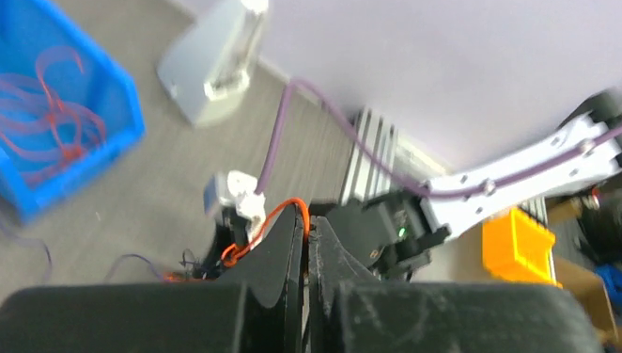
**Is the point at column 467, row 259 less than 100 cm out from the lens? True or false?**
True.

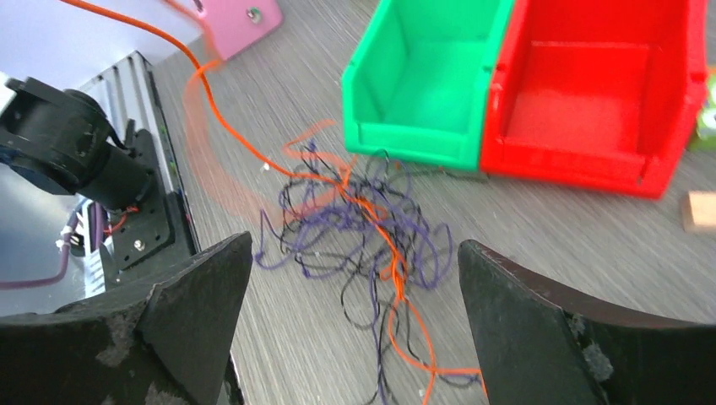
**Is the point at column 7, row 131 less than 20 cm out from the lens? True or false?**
False.

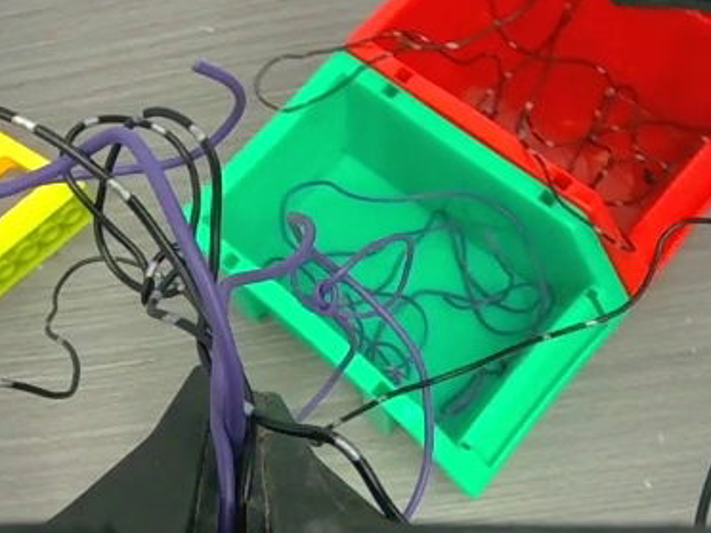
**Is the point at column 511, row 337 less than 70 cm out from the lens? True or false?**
True.

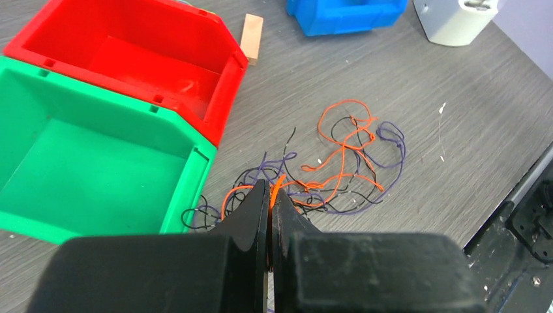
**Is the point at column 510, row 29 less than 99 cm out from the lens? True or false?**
True.

